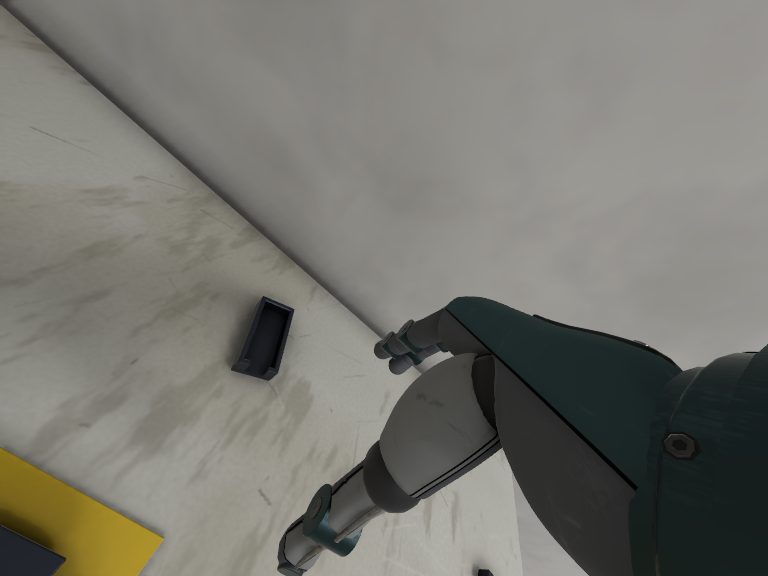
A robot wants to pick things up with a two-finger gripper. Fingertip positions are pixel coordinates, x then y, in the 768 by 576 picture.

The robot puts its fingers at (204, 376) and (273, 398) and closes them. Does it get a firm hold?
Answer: No

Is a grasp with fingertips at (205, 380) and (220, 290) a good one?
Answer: No

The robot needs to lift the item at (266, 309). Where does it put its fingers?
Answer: [[233, 329], [290, 349]]

